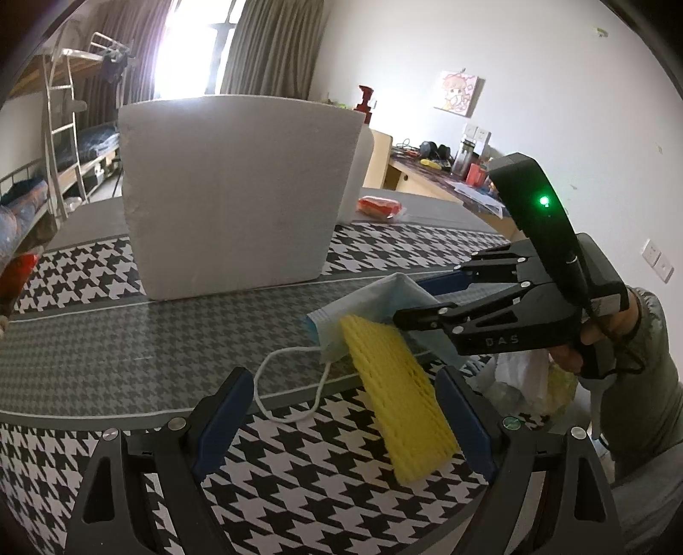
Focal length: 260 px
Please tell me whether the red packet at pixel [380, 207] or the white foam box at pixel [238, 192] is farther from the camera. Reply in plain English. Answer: the red packet
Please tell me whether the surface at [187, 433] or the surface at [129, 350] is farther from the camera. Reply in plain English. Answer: the surface at [129, 350]
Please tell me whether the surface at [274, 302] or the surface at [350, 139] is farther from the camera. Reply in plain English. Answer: the surface at [274, 302]
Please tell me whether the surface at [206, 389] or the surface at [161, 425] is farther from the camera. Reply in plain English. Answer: the surface at [206, 389]
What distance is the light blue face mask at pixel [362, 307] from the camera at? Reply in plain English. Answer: The camera is 18.7 centimeters from the light blue face mask at pixel [362, 307].
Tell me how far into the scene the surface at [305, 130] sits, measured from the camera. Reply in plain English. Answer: The camera is 15.3 centimeters from the surface at [305, 130].
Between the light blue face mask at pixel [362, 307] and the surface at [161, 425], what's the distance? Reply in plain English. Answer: About 15.9 centimeters apart.
